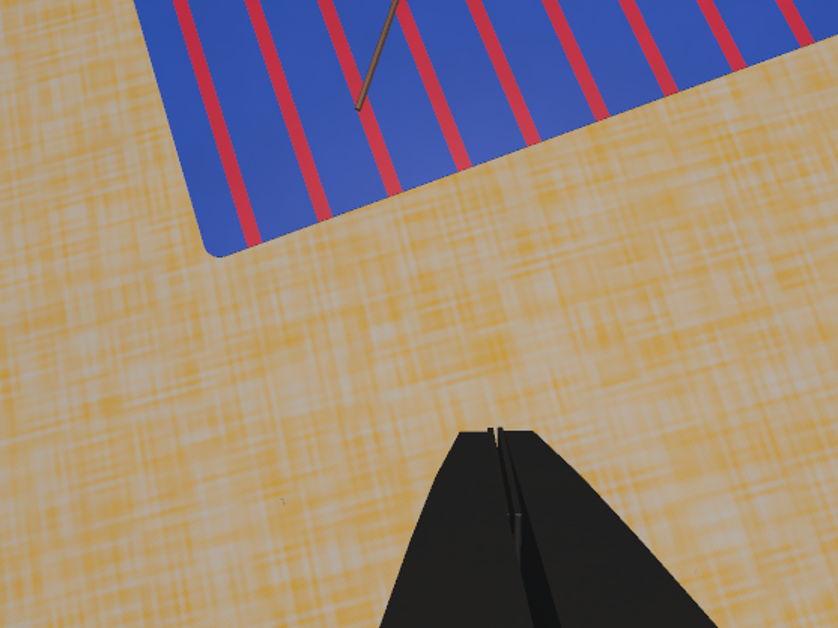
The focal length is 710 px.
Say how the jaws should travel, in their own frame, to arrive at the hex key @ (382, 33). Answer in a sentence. You'd move 3.6 centimetres to the left, 8.0 centimetres up and 34.3 centimetres forward.
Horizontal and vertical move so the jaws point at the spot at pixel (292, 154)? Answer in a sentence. Shift it 8.8 centimetres to the left and 1.3 centimetres up.
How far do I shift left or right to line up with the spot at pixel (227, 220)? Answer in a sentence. It's 12.3 centimetres to the left.
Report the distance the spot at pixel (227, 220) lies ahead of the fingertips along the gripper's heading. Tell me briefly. Around 29.9 centimetres to go.
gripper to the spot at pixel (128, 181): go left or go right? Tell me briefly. The spot at pixel (128, 181)? left.
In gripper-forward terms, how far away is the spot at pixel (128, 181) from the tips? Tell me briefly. About 31.6 centimetres along the axis.
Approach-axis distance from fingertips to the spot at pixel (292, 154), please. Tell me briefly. Estimated 31.5 centimetres.
